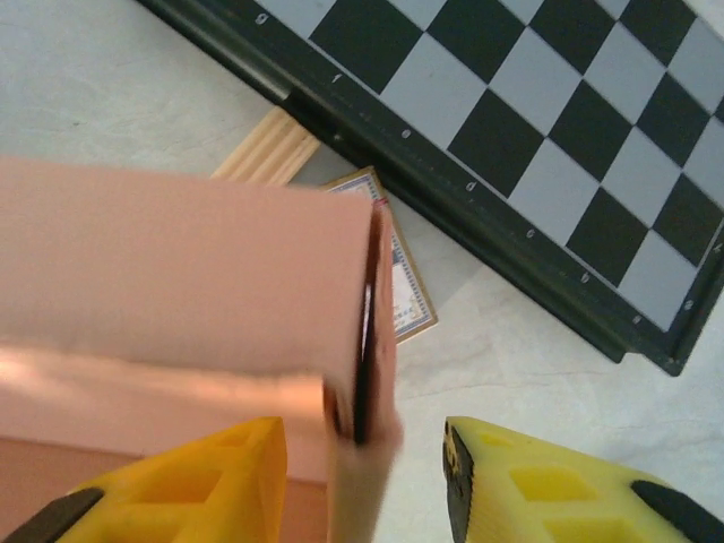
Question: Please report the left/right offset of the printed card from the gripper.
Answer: 2.3 centimeters right.

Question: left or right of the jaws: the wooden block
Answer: Left.

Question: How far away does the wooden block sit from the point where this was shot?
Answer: About 21.4 centimeters.

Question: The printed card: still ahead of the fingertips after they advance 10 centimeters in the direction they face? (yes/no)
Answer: Yes.

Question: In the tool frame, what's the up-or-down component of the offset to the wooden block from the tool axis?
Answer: 3.0 centimeters up.

